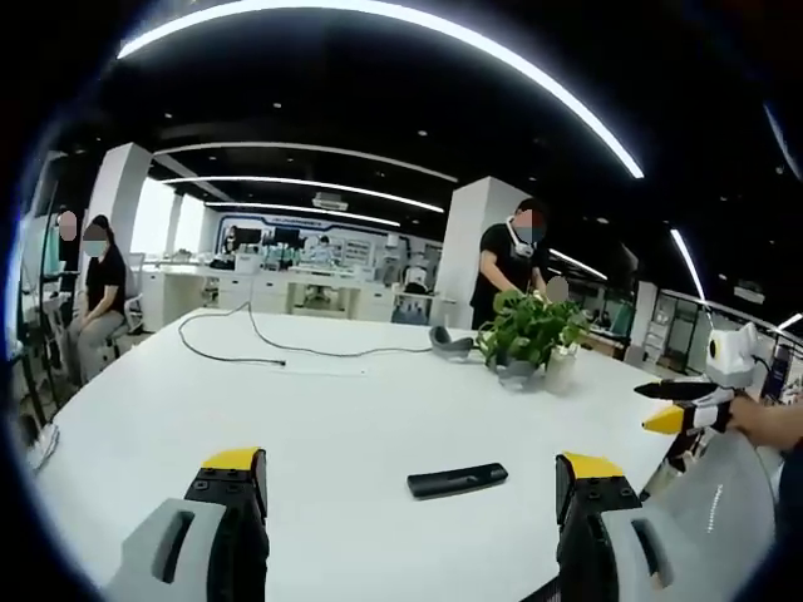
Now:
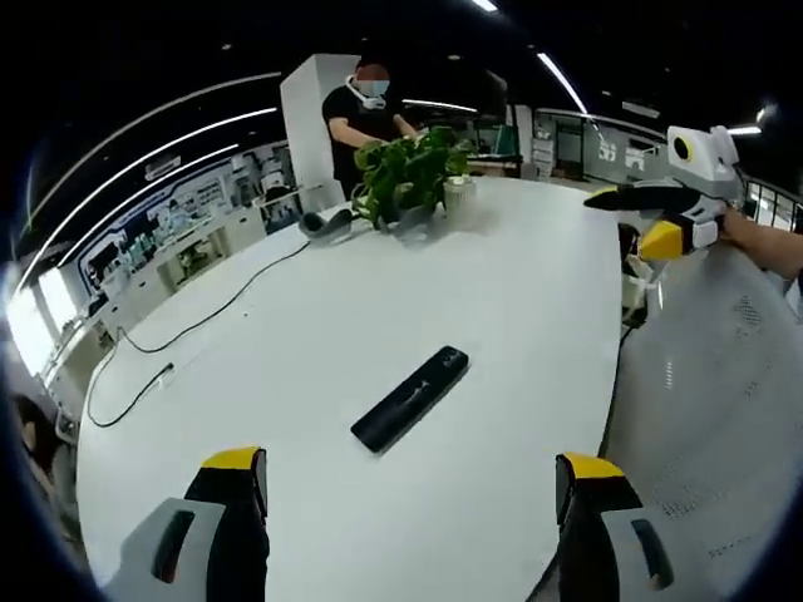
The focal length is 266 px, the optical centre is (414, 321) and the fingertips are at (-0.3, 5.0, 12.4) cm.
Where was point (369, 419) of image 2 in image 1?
[422, 477]
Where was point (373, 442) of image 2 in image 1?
[418, 492]
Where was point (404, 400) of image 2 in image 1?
[452, 478]
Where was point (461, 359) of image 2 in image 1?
[503, 474]
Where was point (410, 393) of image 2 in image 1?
[459, 477]
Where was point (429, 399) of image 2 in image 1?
[470, 486]
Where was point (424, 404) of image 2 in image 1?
[465, 487]
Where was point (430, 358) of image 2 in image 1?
[483, 465]
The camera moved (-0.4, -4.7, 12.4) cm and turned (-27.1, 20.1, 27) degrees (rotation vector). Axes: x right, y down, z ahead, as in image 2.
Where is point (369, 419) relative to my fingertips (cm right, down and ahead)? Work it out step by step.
Same point in image 1: (422, 477)
Lens distortion: too large to triangulate
Depth ≈ 24.6 cm
Right of the camera ≈ -4.5 cm
Down from the camera ≈ 9.6 cm
Offset = (right, down, depth) - fingertips = (-4.5, 9.6, 24.6) - (-0.3, 5.0, 12.4) = (-4.2, 4.6, 12.2) cm
Is that point where the fingertips would close? no
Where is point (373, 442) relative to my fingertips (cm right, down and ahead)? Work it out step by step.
Same point in image 1: (418, 492)
Lens distortion: too large to triangulate
Depth ≈ 22.7 cm
Right of the camera ≈ -3.9 cm
Down from the camera ≈ 11.2 cm
Offset = (right, down, depth) - fingertips = (-3.9, 11.2, 22.7) - (-0.3, 5.0, 12.4) = (-3.6, 6.2, 10.3) cm
Is that point where the fingertips would close? no
